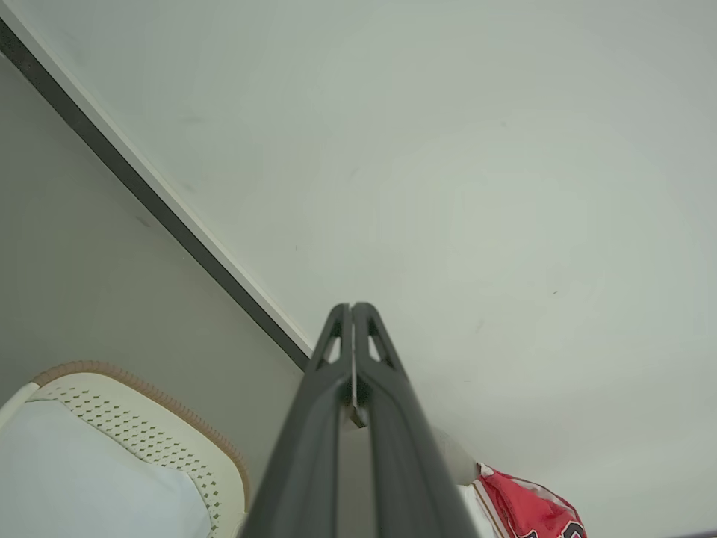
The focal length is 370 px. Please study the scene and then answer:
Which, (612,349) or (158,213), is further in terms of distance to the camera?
(612,349)

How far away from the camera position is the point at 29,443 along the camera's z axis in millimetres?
336

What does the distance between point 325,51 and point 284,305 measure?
0.491m

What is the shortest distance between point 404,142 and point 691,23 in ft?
1.334

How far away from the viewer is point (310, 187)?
0.647 meters

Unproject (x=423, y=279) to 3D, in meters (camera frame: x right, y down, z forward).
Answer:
(0.131, 0.021, 0.741)

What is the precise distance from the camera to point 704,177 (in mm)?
594

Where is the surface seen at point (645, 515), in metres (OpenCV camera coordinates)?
(1.018, 0.873, 1.233)

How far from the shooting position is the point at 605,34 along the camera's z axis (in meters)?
0.502

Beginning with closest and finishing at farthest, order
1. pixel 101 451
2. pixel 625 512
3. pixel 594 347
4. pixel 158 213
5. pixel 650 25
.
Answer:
pixel 101 451
pixel 650 25
pixel 158 213
pixel 594 347
pixel 625 512

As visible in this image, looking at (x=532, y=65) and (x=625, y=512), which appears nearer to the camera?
(x=532, y=65)

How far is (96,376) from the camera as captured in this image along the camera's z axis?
1.136ft

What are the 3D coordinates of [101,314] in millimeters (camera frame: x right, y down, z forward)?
(-385, 69, 524)

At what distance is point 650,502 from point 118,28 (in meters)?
1.880

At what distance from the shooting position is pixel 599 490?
45.11 inches

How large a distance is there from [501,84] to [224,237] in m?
0.543

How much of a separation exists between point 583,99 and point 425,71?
23.7 cm

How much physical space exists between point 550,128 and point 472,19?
19.9cm

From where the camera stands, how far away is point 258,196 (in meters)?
0.662

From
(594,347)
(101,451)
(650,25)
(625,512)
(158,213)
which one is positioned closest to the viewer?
(101,451)

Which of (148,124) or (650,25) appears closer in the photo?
(650,25)

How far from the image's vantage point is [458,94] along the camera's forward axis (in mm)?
556

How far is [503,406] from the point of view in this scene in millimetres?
942
